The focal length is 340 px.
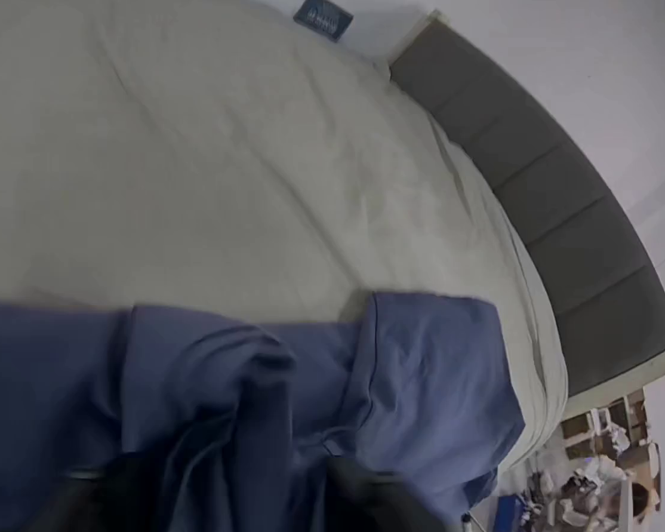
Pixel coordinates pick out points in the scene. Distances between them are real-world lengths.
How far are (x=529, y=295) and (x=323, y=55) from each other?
63.5cm

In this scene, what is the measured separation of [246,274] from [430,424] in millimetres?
138

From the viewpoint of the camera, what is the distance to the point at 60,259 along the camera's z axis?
0.390ft

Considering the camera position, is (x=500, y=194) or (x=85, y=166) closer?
(x=85, y=166)

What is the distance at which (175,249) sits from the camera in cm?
16.7

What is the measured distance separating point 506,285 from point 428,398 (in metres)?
0.487

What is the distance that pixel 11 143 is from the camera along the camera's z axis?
4.83 inches

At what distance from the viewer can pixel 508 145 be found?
754 mm

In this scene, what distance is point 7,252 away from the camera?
0.330 feet

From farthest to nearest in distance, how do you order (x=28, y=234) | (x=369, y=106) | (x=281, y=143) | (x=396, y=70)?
(x=396, y=70) → (x=369, y=106) → (x=281, y=143) → (x=28, y=234)

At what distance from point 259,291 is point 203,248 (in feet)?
0.135

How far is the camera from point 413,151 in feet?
1.970

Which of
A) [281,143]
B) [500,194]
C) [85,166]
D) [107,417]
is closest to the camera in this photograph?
[107,417]

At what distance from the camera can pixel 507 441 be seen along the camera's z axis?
0.209 m

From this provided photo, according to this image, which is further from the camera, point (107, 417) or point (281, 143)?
point (281, 143)

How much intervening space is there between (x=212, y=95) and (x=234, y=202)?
134mm

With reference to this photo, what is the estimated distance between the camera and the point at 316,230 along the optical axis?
0.264 m

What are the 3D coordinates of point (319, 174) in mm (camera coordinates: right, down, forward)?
(-10, -86, 315)

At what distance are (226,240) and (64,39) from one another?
9.85 inches

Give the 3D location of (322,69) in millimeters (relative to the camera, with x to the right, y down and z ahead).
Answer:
(1, -358, 566)

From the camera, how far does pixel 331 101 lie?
0.468 m

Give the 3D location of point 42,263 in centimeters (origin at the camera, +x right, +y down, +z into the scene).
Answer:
(-12.5, -0.5, 11.1)

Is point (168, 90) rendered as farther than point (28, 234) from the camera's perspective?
Yes
